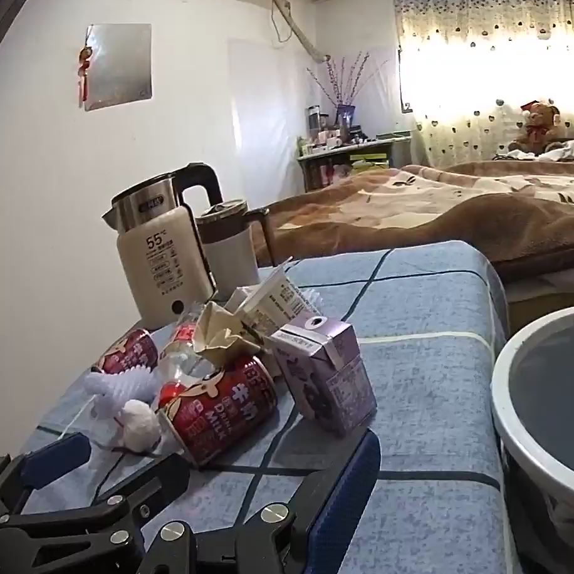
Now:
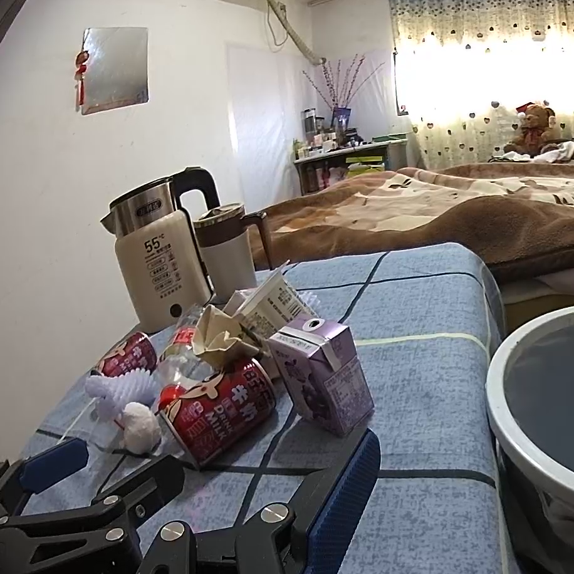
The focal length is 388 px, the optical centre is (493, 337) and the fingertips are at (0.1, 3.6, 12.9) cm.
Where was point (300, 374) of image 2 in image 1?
[302, 373]
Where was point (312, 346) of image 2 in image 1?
[314, 345]
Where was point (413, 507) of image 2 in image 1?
[415, 509]
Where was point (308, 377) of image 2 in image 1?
[310, 376]
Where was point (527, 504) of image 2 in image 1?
[532, 507]
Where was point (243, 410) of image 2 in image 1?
[244, 409]
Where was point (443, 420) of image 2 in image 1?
[446, 421]
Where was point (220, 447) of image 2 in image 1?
[220, 446]
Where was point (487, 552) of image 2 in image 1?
[491, 556]
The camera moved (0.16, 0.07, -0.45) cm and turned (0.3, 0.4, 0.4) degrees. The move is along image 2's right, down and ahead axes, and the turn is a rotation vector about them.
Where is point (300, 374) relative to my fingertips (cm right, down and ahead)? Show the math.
Match in image 1: (302, 373)
Lens distortion: too large to triangulate
Depth by eye ≈ 22.1 cm
Right of the camera ≈ -12.2 cm
Down from the camera ≈ 2.3 cm
From the fingertips = (right, down, depth) - fingertips = (-12.2, 2.3, 22.1) - (0.1, 3.6, 12.9) = (-12.3, -1.3, 9.2) cm
Would closing now pinch that exact spot? no
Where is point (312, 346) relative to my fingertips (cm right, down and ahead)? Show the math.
Match in image 1: (314, 345)
Lens distortion: too large to triangulate
Depth by eye ≈ 21.0 cm
Right of the camera ≈ -10.7 cm
Down from the camera ≈ 0.6 cm
From the fingertips = (right, down, depth) - fingertips = (-10.7, 0.6, 21.0) - (0.1, 3.6, 12.9) = (-10.8, -3.0, 8.1) cm
Would closing now pinch that exact spot? no
